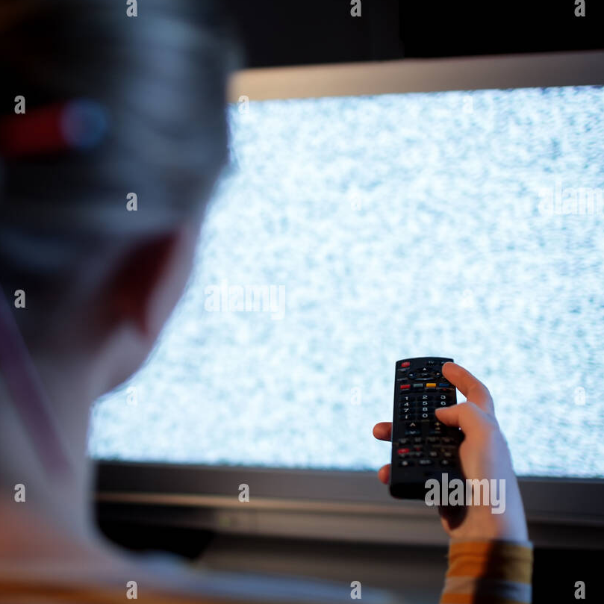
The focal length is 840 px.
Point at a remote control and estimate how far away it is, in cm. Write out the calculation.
Position in the image: (422, 428)
Opposite edges: (419, 497), (425, 356)
Apparent span = √((425 - 419)² + (497 - 356)²) = 141 px
True span ≈ 12.9 cm
Depth = focal length · true span / apparent span = 840 · 12.9 / 141 = 76.9 cm
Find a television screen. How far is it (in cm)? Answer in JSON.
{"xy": [439, 275], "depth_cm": 84.0}
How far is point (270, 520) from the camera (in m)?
0.950
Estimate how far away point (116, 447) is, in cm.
92.6
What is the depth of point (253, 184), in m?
0.874
